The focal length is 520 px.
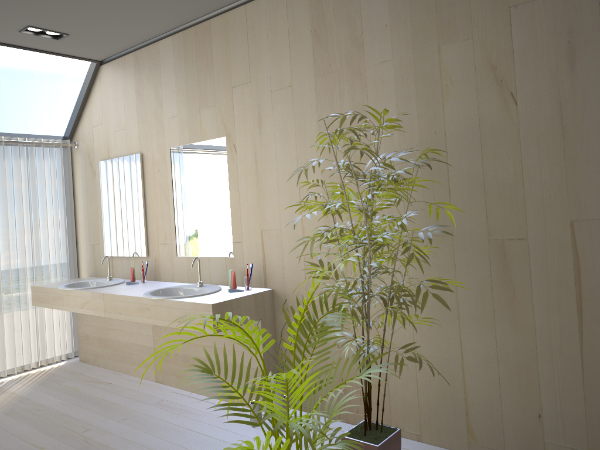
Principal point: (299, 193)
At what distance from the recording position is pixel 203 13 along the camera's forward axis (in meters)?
3.75

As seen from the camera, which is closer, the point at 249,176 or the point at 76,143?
the point at 249,176

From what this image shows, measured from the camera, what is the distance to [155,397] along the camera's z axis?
3763mm

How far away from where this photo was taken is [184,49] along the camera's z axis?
3978mm

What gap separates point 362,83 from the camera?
297 centimetres

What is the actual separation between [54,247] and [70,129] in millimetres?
1145

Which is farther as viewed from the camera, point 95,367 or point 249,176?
point 95,367

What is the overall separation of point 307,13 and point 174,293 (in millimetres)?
2139

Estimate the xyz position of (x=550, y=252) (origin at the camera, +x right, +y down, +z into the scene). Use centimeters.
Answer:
(114, 27, 236)

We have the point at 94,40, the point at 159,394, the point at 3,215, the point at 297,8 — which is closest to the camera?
the point at 297,8

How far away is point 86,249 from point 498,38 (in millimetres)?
4121

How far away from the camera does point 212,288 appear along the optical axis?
3584mm

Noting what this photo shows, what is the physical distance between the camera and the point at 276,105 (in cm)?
340

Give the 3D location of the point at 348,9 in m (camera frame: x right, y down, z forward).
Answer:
(0.28, -1.08, 3.02)

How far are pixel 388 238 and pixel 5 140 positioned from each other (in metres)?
3.82

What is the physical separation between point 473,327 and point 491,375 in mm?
239

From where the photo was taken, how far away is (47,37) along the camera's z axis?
4013mm

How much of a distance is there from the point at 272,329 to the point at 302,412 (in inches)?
21.7

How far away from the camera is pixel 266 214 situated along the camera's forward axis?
348 centimetres

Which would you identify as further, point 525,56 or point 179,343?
point 179,343

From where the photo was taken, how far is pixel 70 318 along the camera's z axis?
4893 millimetres

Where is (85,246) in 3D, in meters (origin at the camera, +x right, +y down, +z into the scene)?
(-2.07, 0.51, 5.01)

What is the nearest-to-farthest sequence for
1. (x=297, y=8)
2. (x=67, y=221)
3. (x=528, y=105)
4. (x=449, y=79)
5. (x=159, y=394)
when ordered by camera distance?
(x=528, y=105), (x=449, y=79), (x=297, y=8), (x=159, y=394), (x=67, y=221)
